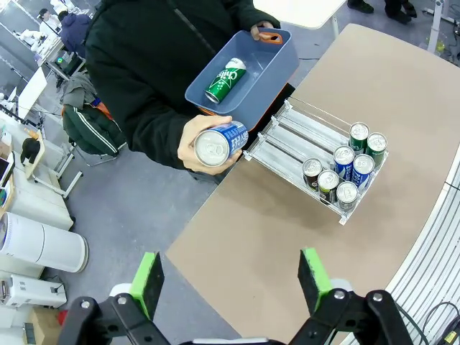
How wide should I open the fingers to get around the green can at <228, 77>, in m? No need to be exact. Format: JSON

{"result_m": 0.05}

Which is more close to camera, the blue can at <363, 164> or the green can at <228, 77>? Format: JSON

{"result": "blue can"}

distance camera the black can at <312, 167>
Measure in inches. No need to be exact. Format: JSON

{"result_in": 25}

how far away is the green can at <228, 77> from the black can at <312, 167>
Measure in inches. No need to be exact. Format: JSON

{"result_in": 13}

